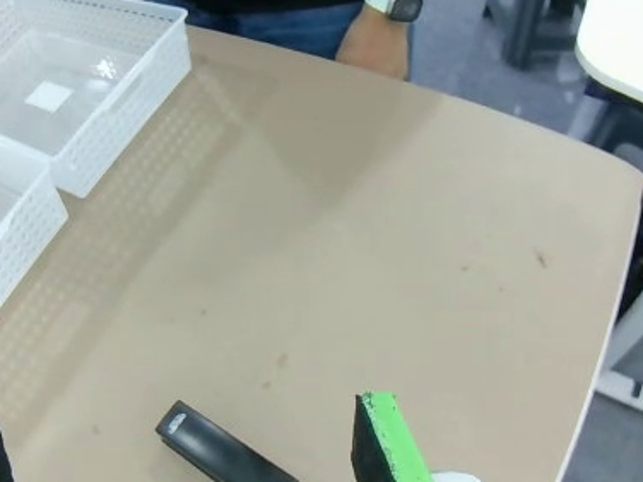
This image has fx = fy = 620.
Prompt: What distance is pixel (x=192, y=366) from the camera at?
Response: about 0.458 m

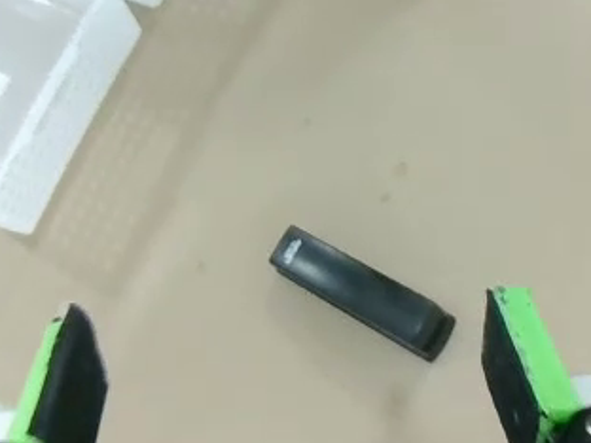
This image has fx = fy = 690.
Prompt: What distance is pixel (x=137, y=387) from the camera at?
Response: about 0.465 m

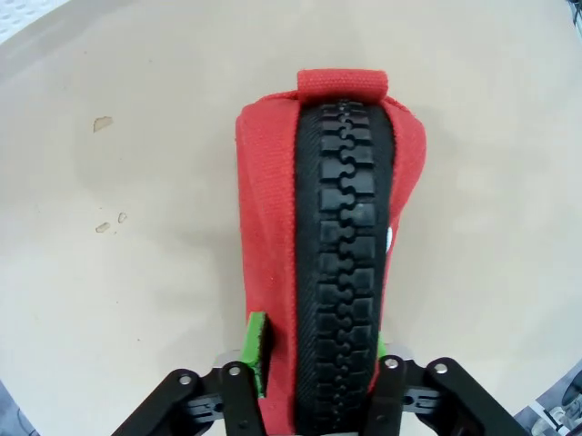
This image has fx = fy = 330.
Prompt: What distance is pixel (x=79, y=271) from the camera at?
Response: about 0.168 m

